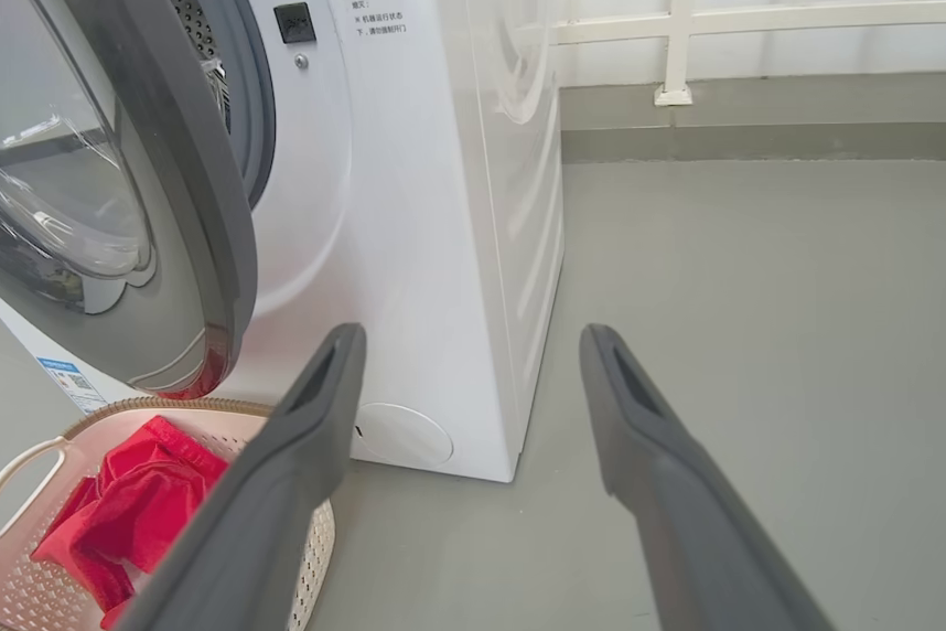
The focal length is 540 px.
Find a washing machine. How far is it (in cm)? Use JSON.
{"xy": [434, 188], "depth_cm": 32.2}
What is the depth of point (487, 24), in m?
0.345
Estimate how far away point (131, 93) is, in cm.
20.1
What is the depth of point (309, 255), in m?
0.397
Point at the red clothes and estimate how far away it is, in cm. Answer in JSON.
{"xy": [131, 506], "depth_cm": 40.0}
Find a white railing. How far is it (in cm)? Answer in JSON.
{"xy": [686, 21], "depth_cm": 91.0}
